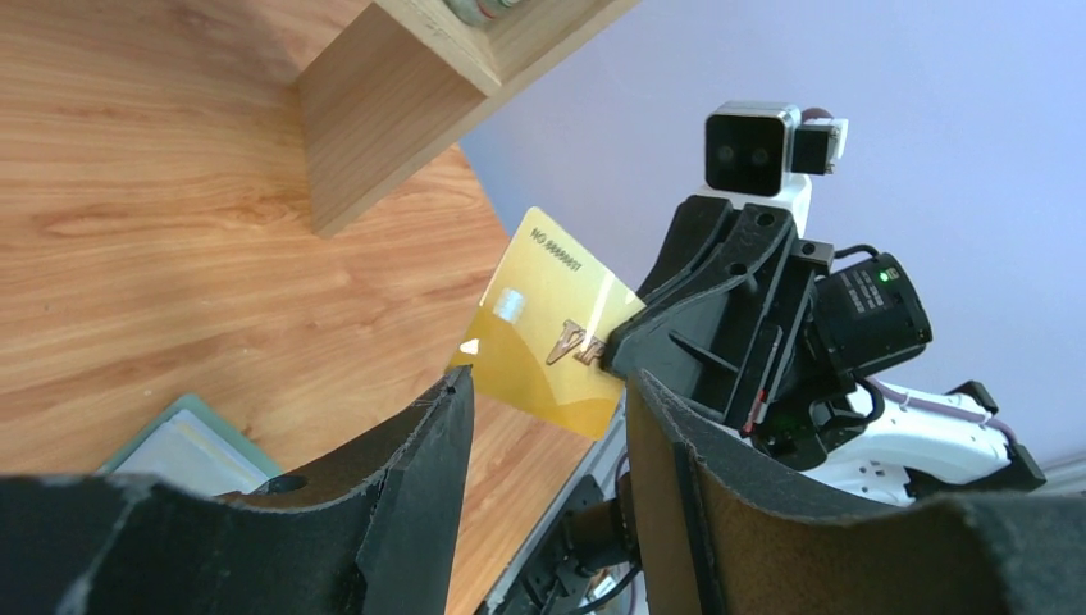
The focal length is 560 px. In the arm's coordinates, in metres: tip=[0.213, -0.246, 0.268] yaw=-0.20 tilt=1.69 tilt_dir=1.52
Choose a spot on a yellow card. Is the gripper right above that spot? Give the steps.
Yellow card: pixel (556, 301)
Spot straight below the gripper: (104, 614)
Error right in the image ≈ -0.001 m
Error up in the image ≈ 0.027 m
Image right, in the arm's axes = (cos(yaw), sin(yaw)) = (cos(-0.20), sin(-0.20)) = (0.980, -0.199)
Image up, in the arm's axes = (-sin(yaw), cos(yaw)) = (0.199, 0.980)
Move = error right × image right + error up × image up = -0.001 × (0.980, -0.199) + 0.027 × (0.199, 0.980) = (0.004, 0.027) m
Target = tip + move = (0.213, -0.246) + (0.004, 0.027) = (0.217, -0.219) m
Length of the move = √(0.004² + 0.027²) = 0.027 m
Lined up (within 0.02 m)? 0.027 ≥ 0.02, so no
